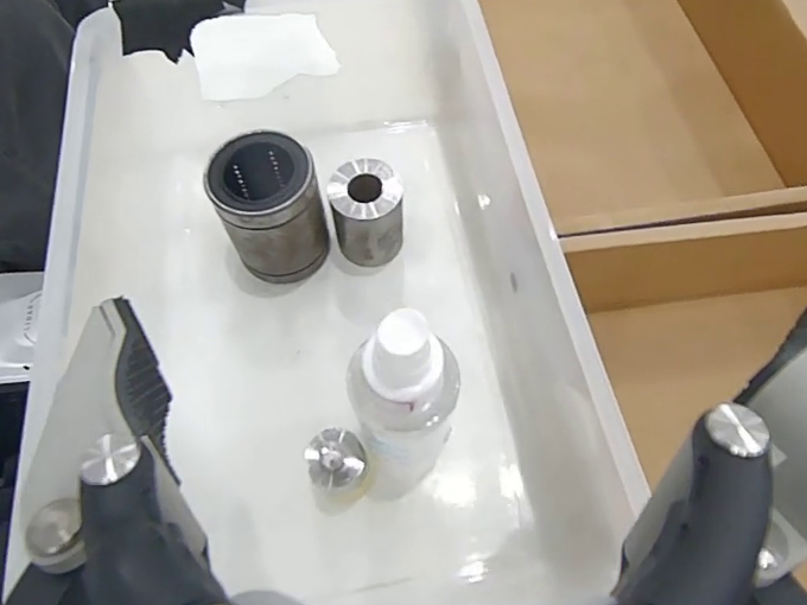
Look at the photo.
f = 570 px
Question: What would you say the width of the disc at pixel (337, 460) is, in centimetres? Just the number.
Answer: 2.3

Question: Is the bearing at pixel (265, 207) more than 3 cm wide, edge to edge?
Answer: yes

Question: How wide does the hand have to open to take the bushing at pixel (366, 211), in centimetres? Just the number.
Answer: 3.5

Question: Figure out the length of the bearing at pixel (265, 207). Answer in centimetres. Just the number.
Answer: 8.1

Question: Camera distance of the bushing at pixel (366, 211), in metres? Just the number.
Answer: 0.284

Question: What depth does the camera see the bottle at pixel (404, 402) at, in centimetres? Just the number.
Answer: 18.0

